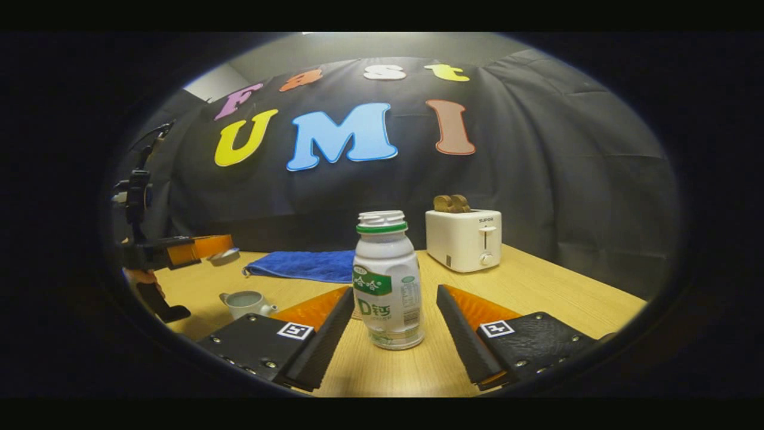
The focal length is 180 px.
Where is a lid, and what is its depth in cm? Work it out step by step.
Location: (383, 221)
Opposite edges: (359, 223), (404, 220)
Apparent size = √((404 - 359)² + (223 - 220)²) = 45 px
Real size ≈ 3.7 cm
Depth = focal length · real size / apparent size = 180 · 3.7 / 45 = 14.8 cm
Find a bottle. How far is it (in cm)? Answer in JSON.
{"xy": [385, 264], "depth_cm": 14.1}
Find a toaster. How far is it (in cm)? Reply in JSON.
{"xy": [462, 233], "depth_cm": 32.4}
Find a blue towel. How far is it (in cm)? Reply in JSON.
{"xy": [317, 266], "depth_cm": 40.4}
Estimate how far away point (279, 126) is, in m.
0.45
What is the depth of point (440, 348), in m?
0.15
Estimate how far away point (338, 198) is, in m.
0.52
